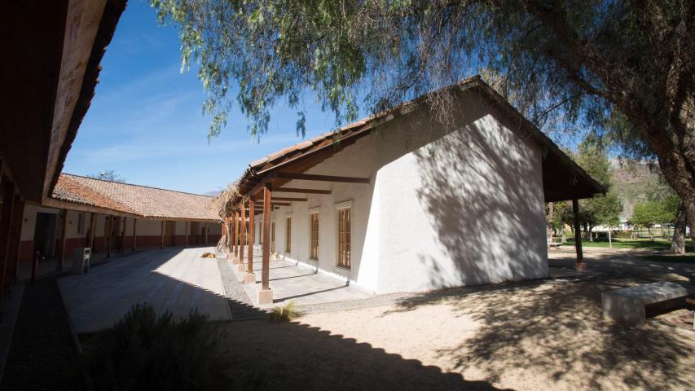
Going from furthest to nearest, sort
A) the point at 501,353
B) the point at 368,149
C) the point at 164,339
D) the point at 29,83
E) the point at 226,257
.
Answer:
1. the point at 226,257
2. the point at 368,149
3. the point at 501,353
4. the point at 164,339
5. the point at 29,83

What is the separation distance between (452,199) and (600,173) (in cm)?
2221

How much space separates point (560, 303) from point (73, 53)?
6678mm

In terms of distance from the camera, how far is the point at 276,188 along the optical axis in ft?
25.4

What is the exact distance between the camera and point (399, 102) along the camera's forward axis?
609 cm

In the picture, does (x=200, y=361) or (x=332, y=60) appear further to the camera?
(x=332, y=60)

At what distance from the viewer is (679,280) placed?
792 cm

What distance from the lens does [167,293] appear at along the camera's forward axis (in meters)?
7.30

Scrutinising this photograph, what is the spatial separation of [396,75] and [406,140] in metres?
1.80

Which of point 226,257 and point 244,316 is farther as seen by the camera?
point 226,257

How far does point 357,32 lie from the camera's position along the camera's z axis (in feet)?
16.5

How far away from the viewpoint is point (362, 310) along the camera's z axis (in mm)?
5902

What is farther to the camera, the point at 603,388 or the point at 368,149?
the point at 368,149

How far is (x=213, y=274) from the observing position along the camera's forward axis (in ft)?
34.4

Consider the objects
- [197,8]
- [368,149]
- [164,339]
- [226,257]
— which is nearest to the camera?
[164,339]

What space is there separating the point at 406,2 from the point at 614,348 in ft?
15.5

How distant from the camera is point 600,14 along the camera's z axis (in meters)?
5.28

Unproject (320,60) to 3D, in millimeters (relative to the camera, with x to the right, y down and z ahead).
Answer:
(-384, -1927, 5090)

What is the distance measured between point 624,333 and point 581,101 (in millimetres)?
3842

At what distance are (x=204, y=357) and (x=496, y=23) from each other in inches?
236

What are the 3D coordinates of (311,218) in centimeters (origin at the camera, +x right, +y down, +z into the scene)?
(-112, 73, 1112)

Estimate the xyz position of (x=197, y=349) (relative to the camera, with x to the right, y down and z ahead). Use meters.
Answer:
(-1.03, 1.06, 2.46)

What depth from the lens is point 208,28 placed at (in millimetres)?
5191
